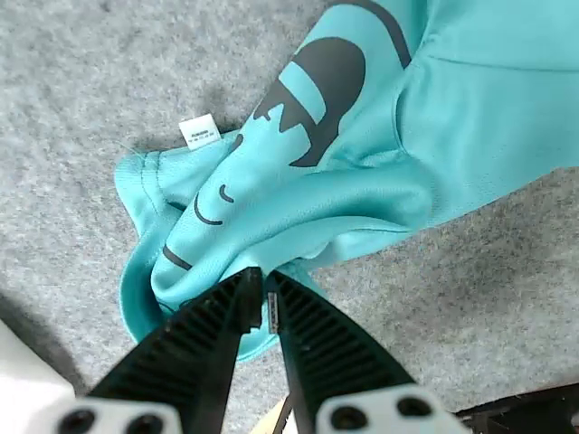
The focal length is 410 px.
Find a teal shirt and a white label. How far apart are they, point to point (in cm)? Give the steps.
Teal shirt: at (411, 112), depth ≈ 16.7 cm
White label: at (200, 131), depth ≈ 18.4 cm
Difference in the image plane ≈ 8.8 cm
Depth difference = 18.4 - 16.7 = 1.7 cm
Distance = √(difference in the image plane² + depth difference²) = √(8.8² + 1.7²) = 9.0 cm
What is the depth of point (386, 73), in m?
0.161
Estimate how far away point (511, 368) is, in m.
0.254
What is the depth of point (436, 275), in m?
0.222
